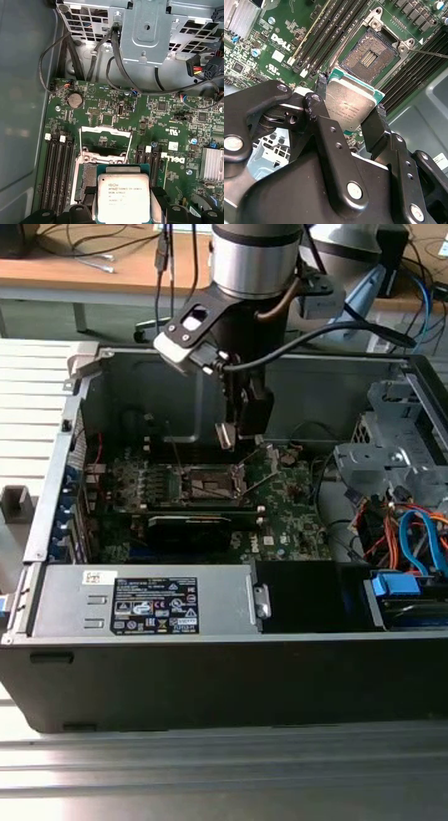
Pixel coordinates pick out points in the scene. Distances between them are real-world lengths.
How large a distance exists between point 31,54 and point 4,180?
0.447 feet

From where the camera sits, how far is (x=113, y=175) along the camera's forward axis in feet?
0.488

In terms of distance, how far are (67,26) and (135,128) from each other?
164 millimetres

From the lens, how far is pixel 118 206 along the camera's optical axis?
0.145 m

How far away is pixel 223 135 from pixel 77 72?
22.7 cm

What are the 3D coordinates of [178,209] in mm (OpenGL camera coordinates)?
(38, -56, -104)

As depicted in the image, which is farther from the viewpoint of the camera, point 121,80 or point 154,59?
point 121,80

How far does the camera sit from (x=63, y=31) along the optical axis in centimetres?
27.6

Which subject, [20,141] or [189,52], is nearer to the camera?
[20,141]

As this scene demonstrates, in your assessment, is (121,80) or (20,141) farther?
(121,80)

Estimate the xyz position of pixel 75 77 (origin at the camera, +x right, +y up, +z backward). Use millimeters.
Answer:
(-55, 52, -282)

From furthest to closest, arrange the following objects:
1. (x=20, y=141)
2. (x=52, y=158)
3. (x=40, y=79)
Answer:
(x=52, y=158) > (x=40, y=79) > (x=20, y=141)

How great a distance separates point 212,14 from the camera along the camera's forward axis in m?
0.187

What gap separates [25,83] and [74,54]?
3.92 inches

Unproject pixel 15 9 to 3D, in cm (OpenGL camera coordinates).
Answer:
(-8.6, 9.2, -16.3)

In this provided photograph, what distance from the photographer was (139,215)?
142 millimetres

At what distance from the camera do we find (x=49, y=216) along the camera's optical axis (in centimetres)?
9.6

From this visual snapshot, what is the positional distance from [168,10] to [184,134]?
0.519ft

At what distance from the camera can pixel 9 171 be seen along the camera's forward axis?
0.189 m

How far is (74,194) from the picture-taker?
0.254 metres

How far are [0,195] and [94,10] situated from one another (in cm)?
21.4

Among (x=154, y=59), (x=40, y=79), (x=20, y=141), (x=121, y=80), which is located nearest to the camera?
(x=154, y=59)

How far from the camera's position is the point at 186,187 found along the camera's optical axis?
0.255 meters
